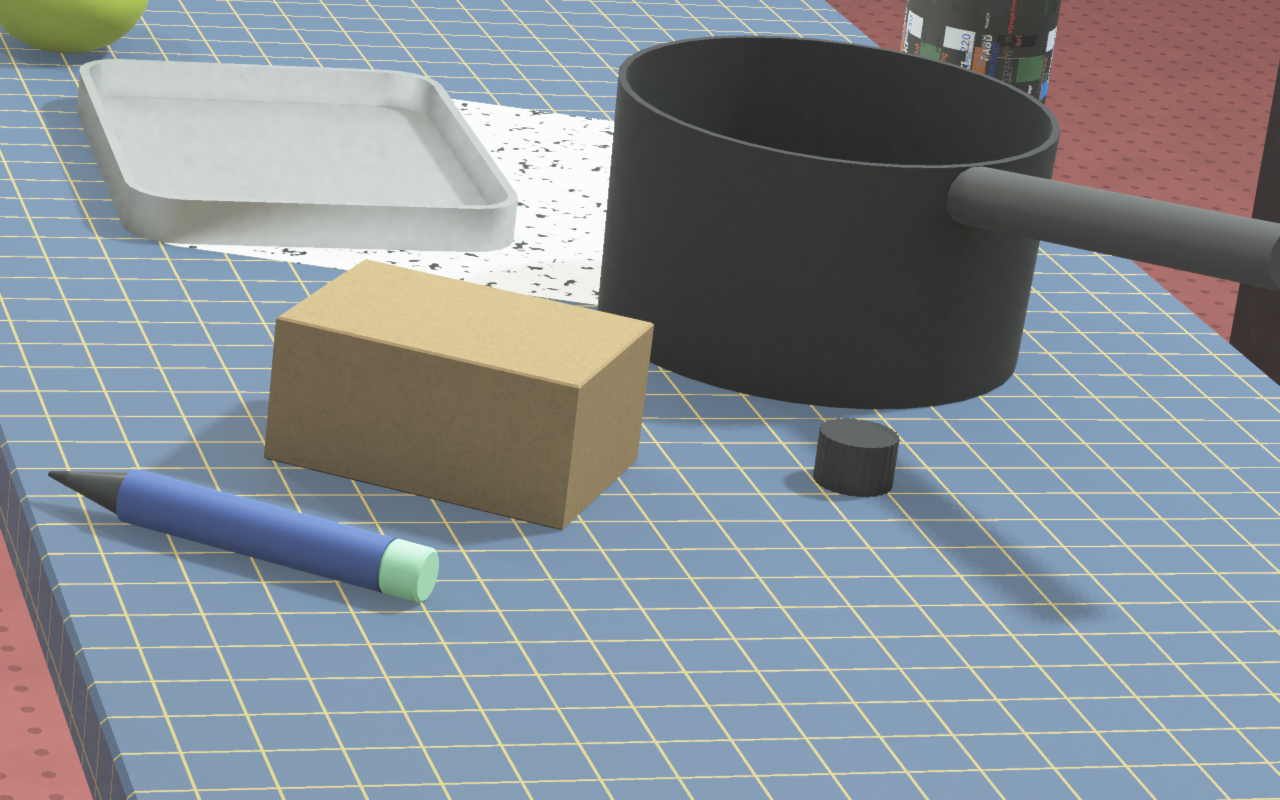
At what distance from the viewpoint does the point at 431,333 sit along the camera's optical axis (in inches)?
51.75

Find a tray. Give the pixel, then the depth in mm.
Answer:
[291, 157], 1645 mm

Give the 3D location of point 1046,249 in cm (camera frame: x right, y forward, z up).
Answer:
(17.3, 165.7, 6.4)

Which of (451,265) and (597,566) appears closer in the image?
(597,566)

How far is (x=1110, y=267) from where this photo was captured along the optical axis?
1644mm

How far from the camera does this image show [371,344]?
1.304 m

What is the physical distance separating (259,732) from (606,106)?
2.292 ft

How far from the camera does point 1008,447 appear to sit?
1.426 meters

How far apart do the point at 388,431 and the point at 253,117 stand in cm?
41.2

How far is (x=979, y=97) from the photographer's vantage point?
5.067 feet

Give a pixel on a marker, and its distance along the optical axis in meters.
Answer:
(261,531), 1.239 meters

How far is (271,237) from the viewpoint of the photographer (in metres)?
1.540

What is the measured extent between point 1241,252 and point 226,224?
434 mm

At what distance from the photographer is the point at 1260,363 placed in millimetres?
2163

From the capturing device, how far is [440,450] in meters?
1.307

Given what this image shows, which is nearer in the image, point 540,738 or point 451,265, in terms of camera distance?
point 540,738

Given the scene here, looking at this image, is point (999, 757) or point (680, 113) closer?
point (999, 757)

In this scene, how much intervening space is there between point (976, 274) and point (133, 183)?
34.0 cm

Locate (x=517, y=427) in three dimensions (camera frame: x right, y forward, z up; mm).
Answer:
(-41, 1295, -9)
